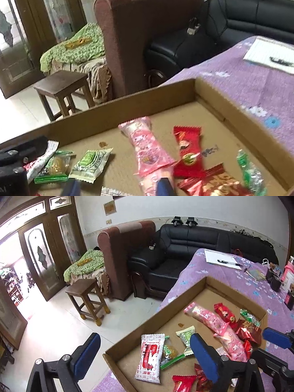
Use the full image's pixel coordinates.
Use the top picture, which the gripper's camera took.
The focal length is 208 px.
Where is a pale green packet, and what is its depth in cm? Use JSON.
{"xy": [90, 165], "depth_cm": 21.4}
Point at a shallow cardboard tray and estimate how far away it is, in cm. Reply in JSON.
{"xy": [207, 90], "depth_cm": 26.2}
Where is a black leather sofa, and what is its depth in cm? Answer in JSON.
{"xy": [271, 16], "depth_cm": 90.6}
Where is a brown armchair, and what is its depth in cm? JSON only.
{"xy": [147, 33], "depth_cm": 126.6}
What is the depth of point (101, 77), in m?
1.51
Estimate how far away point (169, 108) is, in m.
0.29
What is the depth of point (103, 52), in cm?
173.4
